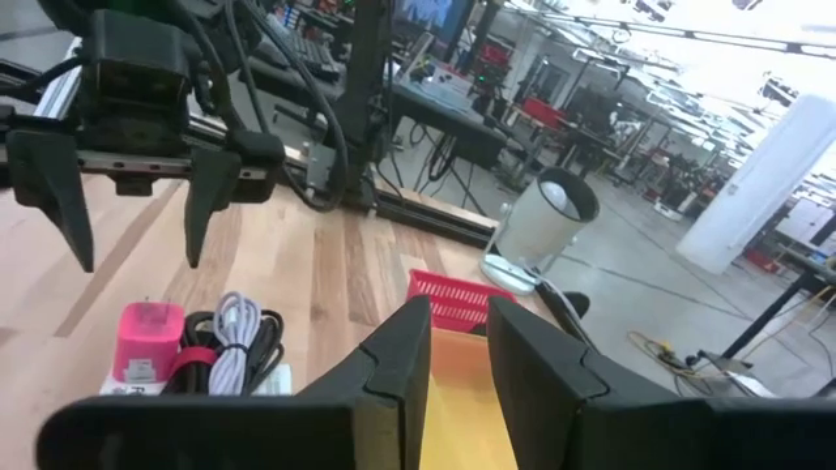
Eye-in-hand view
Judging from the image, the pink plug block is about 0.049 meters long.
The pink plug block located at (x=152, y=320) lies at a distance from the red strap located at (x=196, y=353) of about 0.034 meters.
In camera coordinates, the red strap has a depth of 0.272 meters.
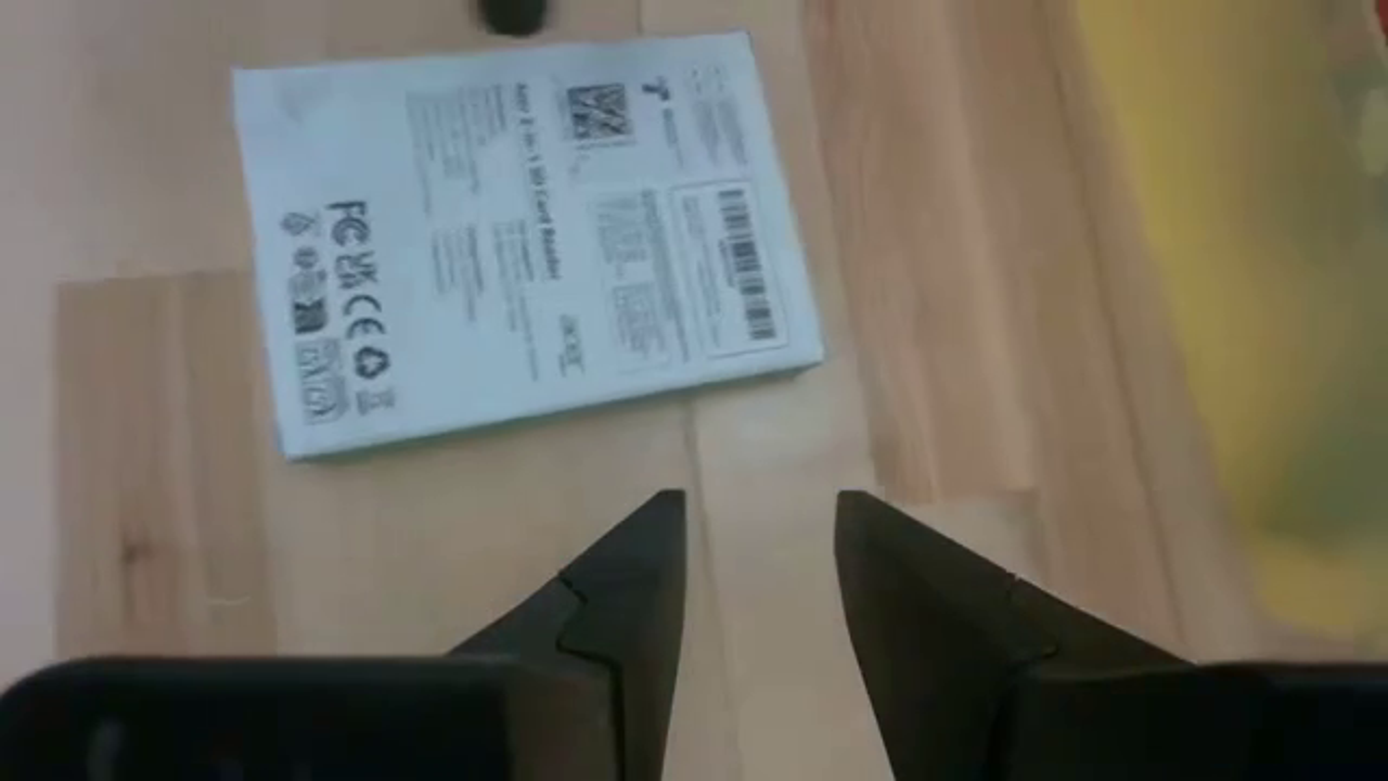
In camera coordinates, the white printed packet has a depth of 0.153 meters.
